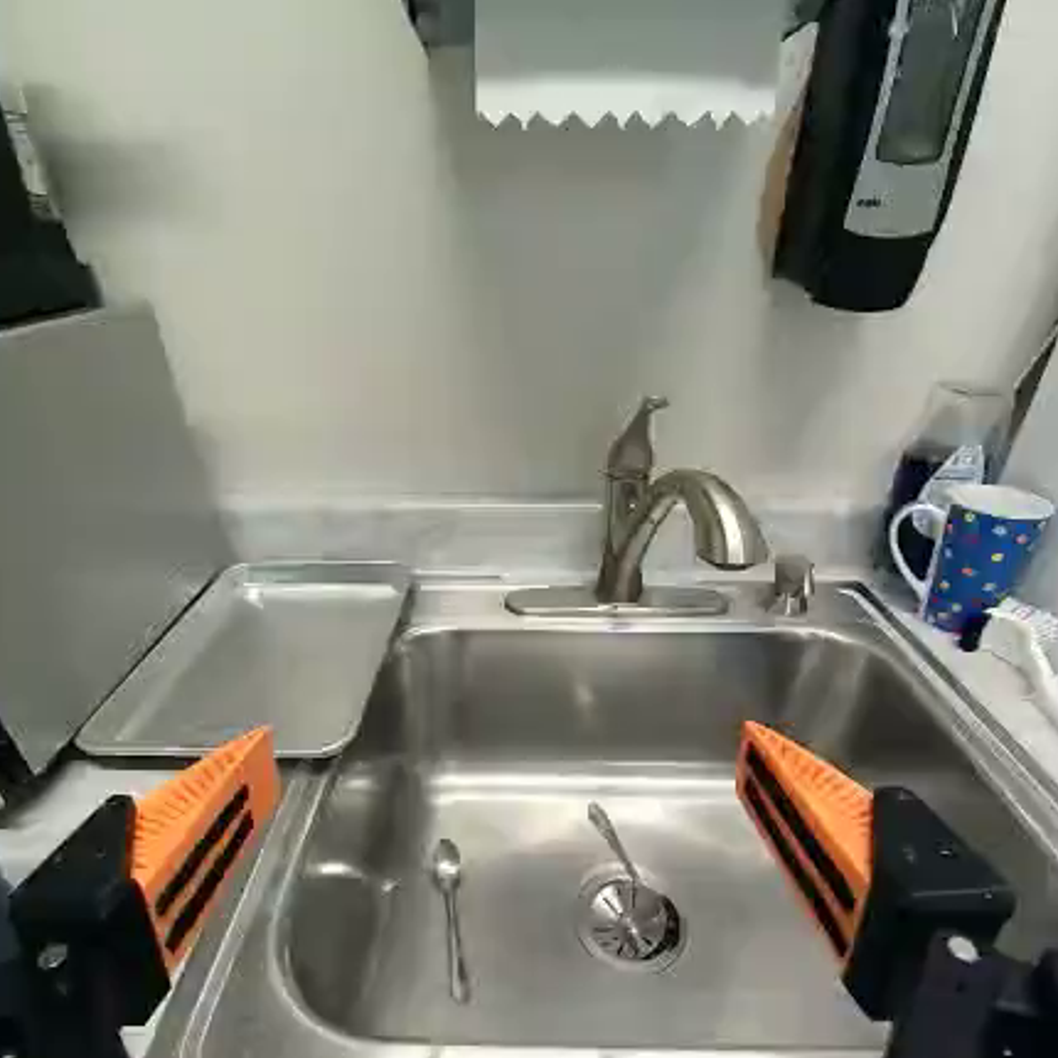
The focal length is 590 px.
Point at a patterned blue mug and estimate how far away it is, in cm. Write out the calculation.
Location: (990, 532)
Endpoints: (952, 491), (1004, 594)
Size in pixels = √((1004 - 952)² + (594 - 491)²) = 115 px
Real size ≈ 11.8 cm
Distance from the camera = focal length × real size / size in pixels = 590 × 11.8 / 115 = 60.5 cm
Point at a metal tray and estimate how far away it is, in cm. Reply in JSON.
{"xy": [279, 645], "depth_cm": 63.6}
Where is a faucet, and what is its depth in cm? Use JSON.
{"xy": [729, 540], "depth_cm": 43.0}
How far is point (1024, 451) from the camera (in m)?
0.656
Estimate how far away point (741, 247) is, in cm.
59.8
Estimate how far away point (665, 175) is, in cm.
56.7
